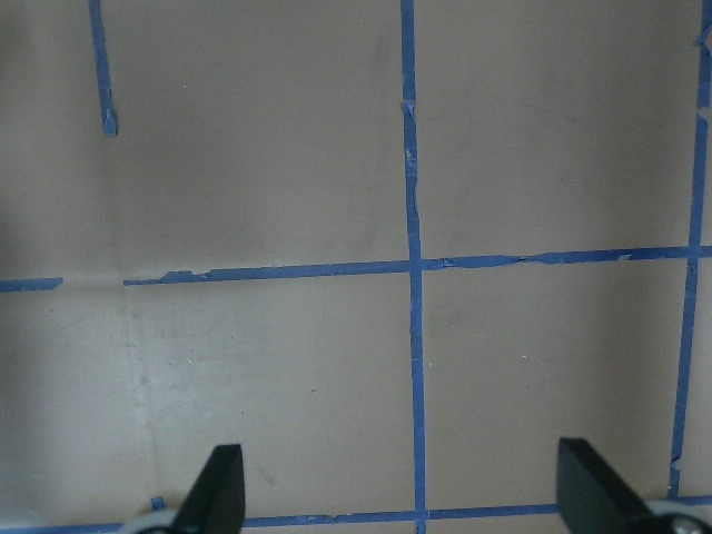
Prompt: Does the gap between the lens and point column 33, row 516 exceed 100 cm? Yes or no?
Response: no

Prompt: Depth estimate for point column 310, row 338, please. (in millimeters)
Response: Estimated at 450 mm.

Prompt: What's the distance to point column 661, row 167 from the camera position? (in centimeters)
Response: Approximately 42.3 cm.

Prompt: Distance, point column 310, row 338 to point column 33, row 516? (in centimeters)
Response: I'd say 31.9 cm.

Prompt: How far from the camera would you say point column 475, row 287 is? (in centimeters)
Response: I'd say 44.1 cm.

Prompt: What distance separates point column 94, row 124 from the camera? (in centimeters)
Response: About 41.5 cm from the camera.

